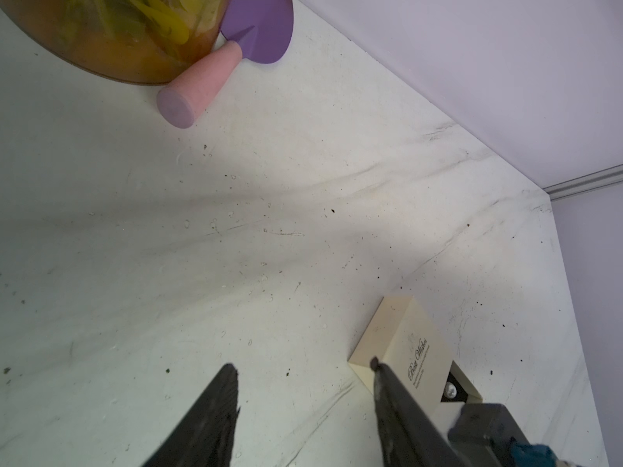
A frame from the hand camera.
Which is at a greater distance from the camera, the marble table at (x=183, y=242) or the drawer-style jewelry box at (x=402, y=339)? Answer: the drawer-style jewelry box
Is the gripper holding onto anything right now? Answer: Nothing is clearly held between the two dark fingers, though one of them is right by a small cream box.
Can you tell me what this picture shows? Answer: A gripper's dark fingers reach over a white marble-look surface with a small cream box, a toy-like purple trowel with a pink handle, and a rounded amber container with yellow and green things in it.
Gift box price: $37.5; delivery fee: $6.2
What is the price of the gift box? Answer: $37.5
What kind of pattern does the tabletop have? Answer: It has grey, marble-like veins on a white surface, with scattered dark specks.
